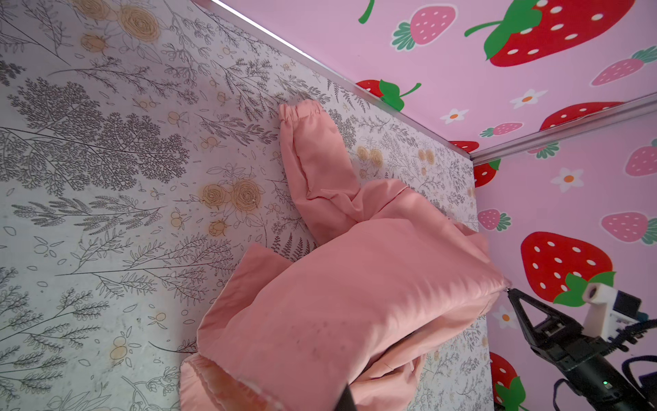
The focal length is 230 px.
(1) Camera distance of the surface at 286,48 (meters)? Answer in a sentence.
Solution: The range from the camera to the surface at 286,48 is 0.383 meters.
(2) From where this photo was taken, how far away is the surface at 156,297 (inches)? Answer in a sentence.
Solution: The surface at 156,297 lies at roughly 9.7 inches from the camera.
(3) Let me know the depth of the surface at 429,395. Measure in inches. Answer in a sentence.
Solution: Along the camera's viewing axis, the surface at 429,395 is 18.9 inches out.
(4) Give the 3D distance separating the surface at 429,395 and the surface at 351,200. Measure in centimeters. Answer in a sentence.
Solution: The direct distance between the surface at 429,395 and the surface at 351,200 works out to 43.3 centimeters.
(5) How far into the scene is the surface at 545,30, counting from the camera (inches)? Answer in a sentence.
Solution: The range from the camera to the surface at 545,30 is 14.8 inches.
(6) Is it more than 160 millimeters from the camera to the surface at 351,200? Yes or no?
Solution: Yes.
